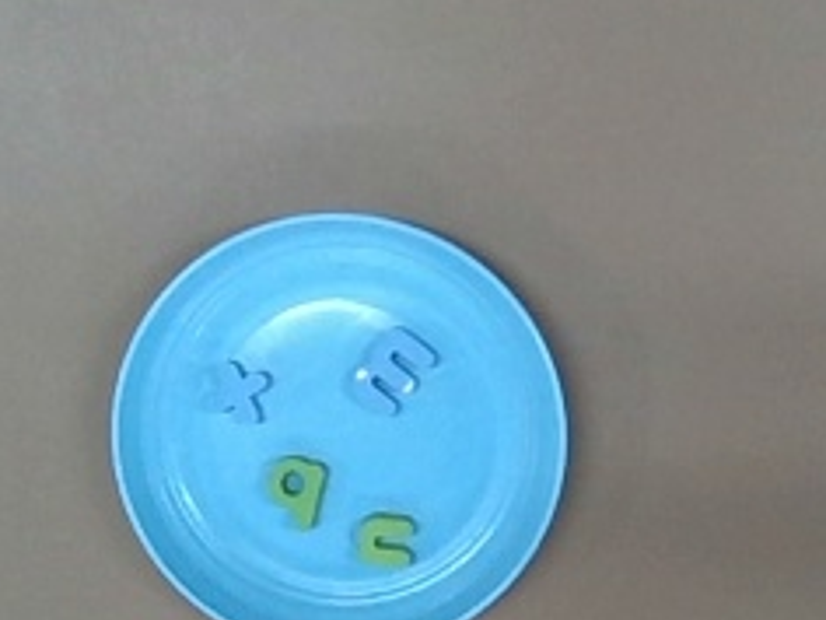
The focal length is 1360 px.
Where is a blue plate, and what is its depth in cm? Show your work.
Location: (474, 408)
Opposite edges: (113, 436), (568, 436)
Size in pixels = 568 - 113 = 455 px
Physical size ≈ 20.0 cm
Depth = focal length · physical size / size in pixels = 1360 · 20.0 / 455 = 59.8 cm
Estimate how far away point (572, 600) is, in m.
0.638
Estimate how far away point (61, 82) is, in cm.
59.4
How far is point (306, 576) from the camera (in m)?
0.624
